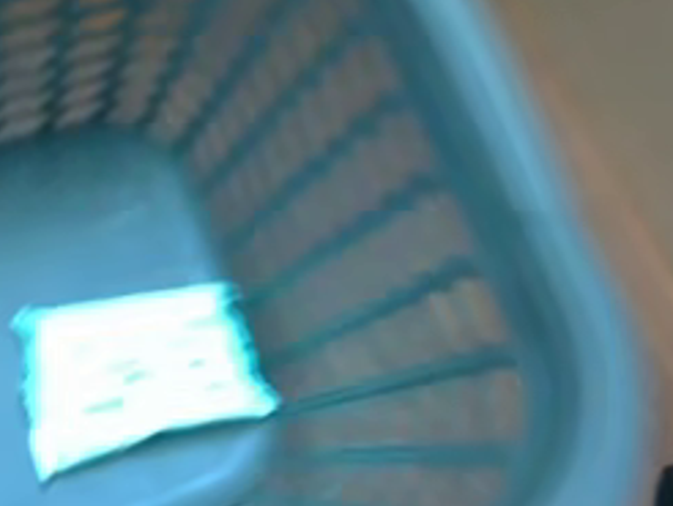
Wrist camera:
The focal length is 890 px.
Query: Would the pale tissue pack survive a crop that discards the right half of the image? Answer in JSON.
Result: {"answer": "yes"}
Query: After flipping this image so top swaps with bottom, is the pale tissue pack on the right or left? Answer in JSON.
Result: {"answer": "left"}
